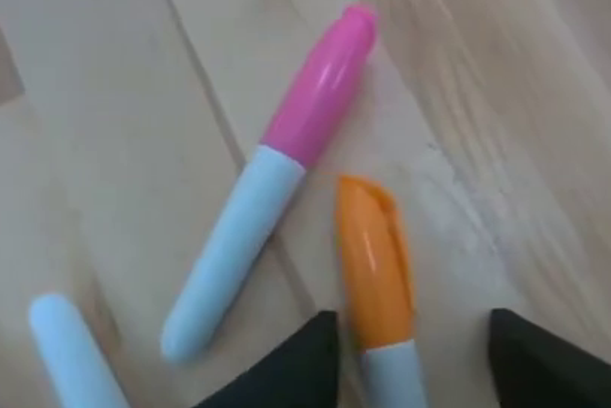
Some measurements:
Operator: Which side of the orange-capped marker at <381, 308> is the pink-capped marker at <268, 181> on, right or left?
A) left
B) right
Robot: A
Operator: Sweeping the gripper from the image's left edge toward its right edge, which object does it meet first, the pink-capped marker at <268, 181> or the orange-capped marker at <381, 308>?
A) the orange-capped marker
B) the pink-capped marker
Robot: B
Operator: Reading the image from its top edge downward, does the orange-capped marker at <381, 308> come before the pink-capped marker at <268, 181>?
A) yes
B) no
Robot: B
